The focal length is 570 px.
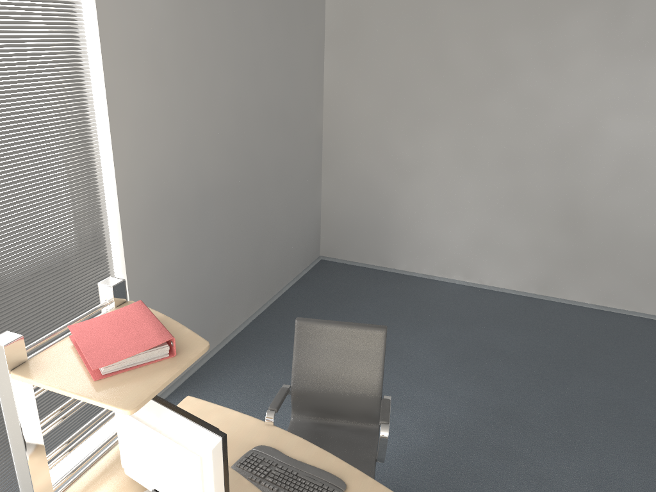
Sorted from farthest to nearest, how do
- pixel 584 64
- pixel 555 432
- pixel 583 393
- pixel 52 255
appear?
1. pixel 584 64
2. pixel 583 393
3. pixel 555 432
4. pixel 52 255

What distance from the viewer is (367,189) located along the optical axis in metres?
6.05

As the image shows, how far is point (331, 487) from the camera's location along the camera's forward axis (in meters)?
2.31

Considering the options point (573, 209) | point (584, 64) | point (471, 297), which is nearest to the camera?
point (584, 64)

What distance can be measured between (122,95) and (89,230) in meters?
0.79

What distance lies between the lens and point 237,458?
2476 mm

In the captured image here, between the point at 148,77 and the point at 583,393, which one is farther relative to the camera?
the point at 583,393

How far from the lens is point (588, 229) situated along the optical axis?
534 cm

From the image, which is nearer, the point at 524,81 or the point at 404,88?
the point at 524,81

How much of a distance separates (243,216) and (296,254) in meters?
1.28

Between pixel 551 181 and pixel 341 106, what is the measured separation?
220 centimetres

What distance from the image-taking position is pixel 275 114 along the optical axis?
4.98 m

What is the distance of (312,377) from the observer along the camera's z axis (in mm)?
2989

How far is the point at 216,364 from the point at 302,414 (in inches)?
61.5

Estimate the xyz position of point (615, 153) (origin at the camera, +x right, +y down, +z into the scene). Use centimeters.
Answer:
(255, -82, 504)

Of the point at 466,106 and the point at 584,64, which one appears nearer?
the point at 584,64

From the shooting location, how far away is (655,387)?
4.32 meters

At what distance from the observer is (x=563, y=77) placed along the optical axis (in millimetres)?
4998

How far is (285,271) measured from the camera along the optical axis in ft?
18.7

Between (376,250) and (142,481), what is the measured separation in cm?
446

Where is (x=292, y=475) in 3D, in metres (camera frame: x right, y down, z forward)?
(-0.15, 0.95, 2.36)

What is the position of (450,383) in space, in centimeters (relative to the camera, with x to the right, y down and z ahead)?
(93, 104, 430)

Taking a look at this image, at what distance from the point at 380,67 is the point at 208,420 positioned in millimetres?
4009
